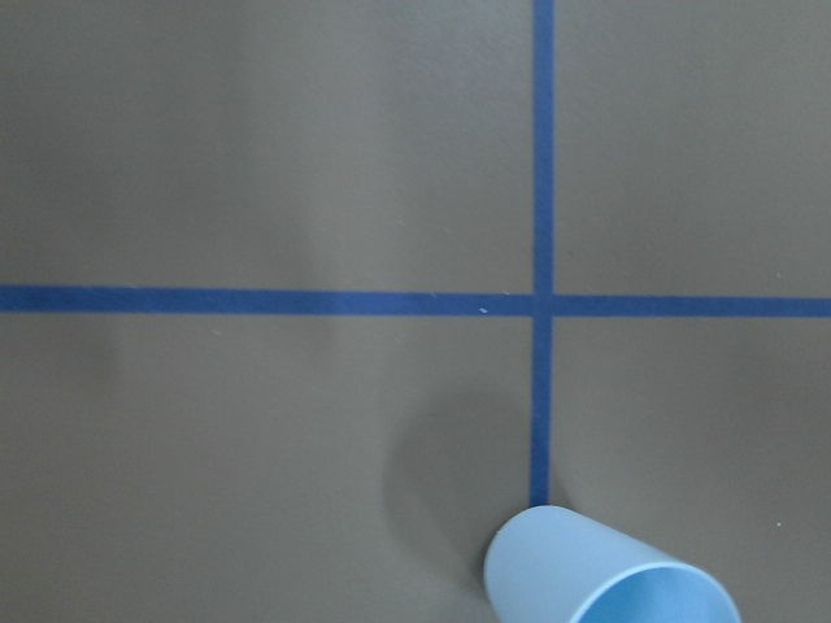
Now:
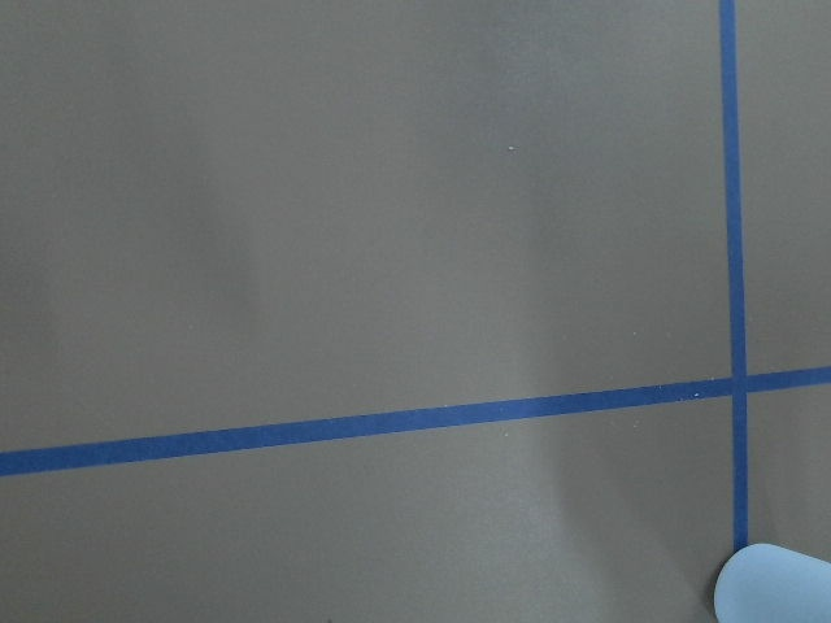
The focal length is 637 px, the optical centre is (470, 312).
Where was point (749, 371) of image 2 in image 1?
[555, 291]
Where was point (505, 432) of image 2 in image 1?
[217, 330]
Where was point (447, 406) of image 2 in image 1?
[135, 288]
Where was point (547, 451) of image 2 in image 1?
[274, 359]
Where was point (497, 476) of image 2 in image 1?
[203, 384]
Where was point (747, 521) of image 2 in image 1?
[545, 474]
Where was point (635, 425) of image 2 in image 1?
[398, 339]
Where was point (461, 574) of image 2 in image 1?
[147, 502]
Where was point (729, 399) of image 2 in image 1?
[529, 320]
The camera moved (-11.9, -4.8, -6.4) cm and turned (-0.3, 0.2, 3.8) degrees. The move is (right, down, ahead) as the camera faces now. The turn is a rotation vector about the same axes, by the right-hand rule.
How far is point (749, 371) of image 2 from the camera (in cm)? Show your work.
Match in image 1: (555, 291)
Lens distortion: small
Corrected for the turn = (555, 291) rotated by (0.3, -0.2, -3.8) degrees = (551, 282)
Disparity in x = 551 - 749 = -198 px
Pixels from centre = 551 - 470 = 81 px
Depth = (focal length · move right - pixels from centre · move ahead) / disparity = (637 · (-11.9) - 81 · (-6.4)) / (-198) = (-7580.3 - (-518.4)) / (-198) = -7061.9 / (-198) = 35.7 cm
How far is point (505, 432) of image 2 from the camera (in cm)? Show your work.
Match in image 1: (217, 330)
Lens distortion: small
Corrected for the turn = (217, 330) rotated by (0.3, -0.2, -3.8) degrees = (216, 344)
Disparity in x = 216 - 505 = -289 px
Pixels from centre = 216 - 470 = -254 px
Depth = (focal length · move right - pixels from centre · move ahead) / disparity = (637 · (-11.9) - (-254) · (-6.4)) / (-289) = (-7580.3 - 1625.6) / (-289) = -9205.9 / (-289) = 31.9 cm
